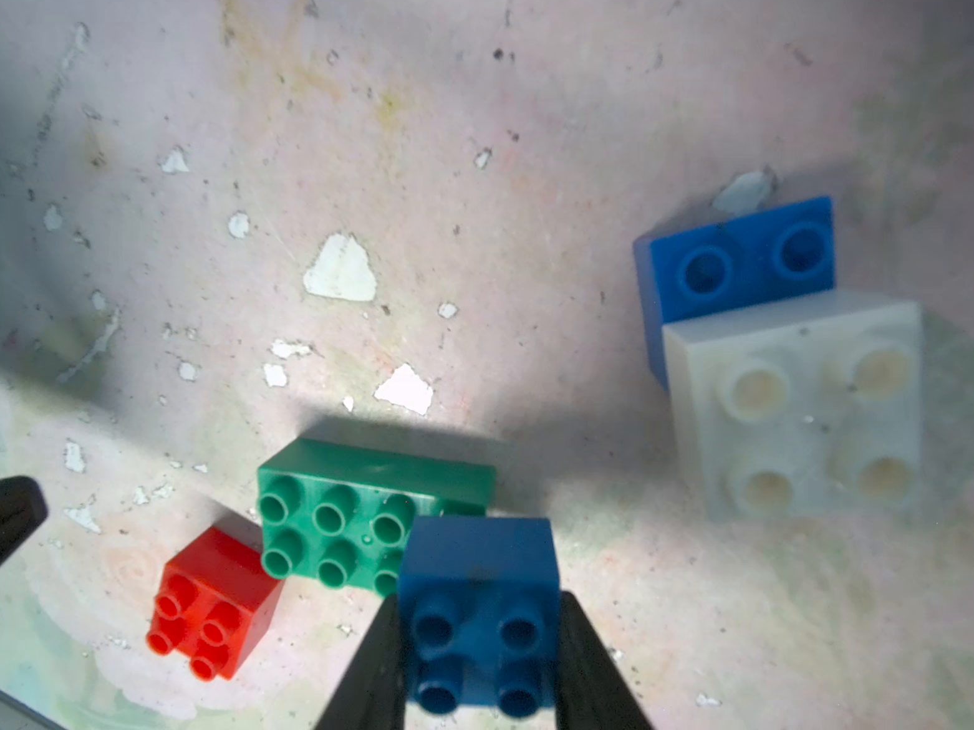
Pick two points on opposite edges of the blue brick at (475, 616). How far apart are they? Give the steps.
Actual size ~ 3.1 cm
Endpoints: (400, 614), (559, 619)
Apparent size = sqrt((559 - 400)**2 + (619 - 614)**2) = 159 px
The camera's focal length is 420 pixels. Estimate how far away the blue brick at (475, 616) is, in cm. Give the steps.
Distance = focal length * actual size / apparent size = 420 * 3.1 / 159 = 8.2 cm
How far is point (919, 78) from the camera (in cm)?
8.6
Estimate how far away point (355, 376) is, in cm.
12.6
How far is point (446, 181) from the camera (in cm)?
10.8
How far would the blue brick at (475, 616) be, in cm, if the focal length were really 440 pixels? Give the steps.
Distance = focal length * actual size / apparent size = 440 * 3.1 / 159 = 8.6 cm
